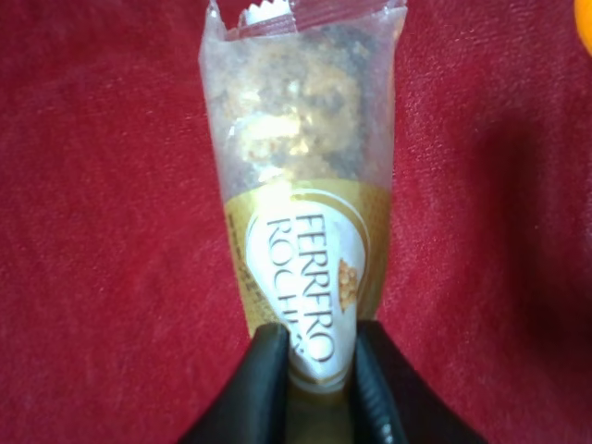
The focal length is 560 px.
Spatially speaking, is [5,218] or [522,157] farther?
[5,218]

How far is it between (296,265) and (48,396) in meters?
0.287

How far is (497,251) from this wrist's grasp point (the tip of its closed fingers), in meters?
0.173

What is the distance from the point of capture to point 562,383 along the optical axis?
0.269 meters

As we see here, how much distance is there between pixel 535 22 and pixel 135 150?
208 millimetres

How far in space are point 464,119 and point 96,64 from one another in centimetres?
19.4

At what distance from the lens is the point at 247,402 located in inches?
2.90

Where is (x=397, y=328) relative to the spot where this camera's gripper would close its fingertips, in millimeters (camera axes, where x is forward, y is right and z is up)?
(158, 45, -22)

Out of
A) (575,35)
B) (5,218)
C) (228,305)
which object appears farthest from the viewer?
(5,218)

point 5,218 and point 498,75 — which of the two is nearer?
point 498,75

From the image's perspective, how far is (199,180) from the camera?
29.7 cm

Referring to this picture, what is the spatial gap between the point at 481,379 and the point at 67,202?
0.237 meters

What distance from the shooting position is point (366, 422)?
0.083 m

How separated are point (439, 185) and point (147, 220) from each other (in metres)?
0.155

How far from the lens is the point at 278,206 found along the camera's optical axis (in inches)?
3.91

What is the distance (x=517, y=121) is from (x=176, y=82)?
172 mm

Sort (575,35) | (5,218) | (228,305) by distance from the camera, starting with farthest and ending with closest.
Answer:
(5,218), (228,305), (575,35)

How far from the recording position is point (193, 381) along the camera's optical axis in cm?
30.8

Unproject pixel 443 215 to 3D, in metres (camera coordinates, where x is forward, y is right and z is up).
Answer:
(0.274, 0.069, 0.005)

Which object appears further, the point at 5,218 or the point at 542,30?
the point at 5,218

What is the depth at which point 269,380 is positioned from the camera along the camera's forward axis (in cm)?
8.1

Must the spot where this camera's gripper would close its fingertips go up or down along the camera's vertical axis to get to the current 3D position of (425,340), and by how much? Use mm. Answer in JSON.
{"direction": "down", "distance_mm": 27}

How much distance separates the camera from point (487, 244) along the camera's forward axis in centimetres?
27.1

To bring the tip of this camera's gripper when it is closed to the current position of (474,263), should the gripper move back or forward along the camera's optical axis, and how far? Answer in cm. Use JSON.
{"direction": "forward", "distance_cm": 14.9}

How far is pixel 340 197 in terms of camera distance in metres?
0.100

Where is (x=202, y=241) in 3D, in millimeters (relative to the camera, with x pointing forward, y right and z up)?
(300, -53, -9)

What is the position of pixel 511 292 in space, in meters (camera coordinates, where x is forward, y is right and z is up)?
(0.270, 0.100, -0.032)
